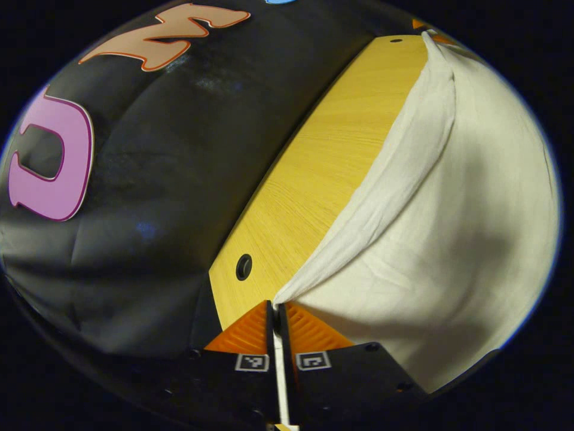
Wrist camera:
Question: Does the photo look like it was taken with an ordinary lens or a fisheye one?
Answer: A fisheye lens

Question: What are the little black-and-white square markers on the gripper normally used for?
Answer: They are normally used to let a camera track position and orientation.

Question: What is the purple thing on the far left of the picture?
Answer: A purple letter shape, like a D

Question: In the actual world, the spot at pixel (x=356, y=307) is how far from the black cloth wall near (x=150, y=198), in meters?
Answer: 0.352 m.

